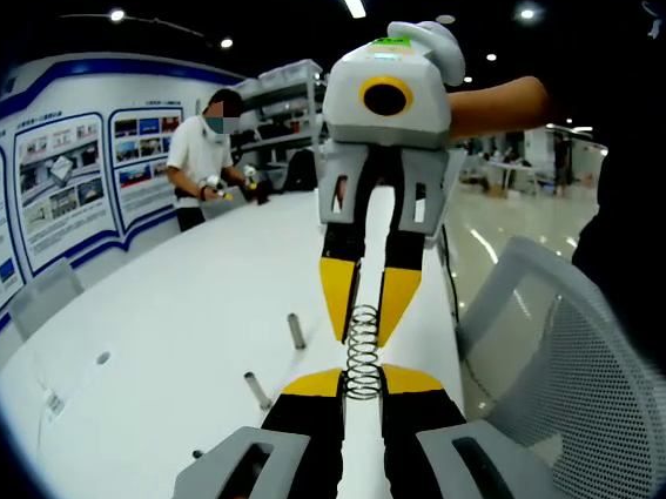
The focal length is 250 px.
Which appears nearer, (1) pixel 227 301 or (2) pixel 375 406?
(2) pixel 375 406

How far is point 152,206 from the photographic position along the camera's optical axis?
6.270ft

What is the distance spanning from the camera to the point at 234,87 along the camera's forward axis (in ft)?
7.18

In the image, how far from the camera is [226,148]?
4.512 feet

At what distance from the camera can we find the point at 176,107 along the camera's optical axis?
1979 millimetres

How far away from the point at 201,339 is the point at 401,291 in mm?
374

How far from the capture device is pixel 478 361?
0.27 metres

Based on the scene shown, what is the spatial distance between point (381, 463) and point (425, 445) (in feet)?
0.62

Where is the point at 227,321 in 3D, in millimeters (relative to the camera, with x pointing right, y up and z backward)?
(-193, -128, -410)

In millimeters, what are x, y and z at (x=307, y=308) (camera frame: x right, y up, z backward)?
(-46, -103, -430)

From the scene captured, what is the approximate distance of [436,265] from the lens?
0.51 meters

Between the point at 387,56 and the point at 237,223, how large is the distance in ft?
3.70

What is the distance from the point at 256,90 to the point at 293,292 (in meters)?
2.50

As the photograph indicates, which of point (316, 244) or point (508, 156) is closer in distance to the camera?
point (316, 244)

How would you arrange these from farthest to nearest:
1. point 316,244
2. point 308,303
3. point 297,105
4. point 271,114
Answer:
point 271,114, point 297,105, point 316,244, point 308,303

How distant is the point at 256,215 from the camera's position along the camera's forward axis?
1.24m

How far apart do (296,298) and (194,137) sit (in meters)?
1.22

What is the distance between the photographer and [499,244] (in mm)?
2208

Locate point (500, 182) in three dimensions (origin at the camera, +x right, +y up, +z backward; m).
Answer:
(3.375, 1.388, -4.088)

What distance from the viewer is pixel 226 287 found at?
537mm

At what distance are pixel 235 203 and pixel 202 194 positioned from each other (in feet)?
1.28

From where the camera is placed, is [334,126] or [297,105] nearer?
[334,126]

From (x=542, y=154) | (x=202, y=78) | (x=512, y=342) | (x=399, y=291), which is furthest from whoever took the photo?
(x=542, y=154)
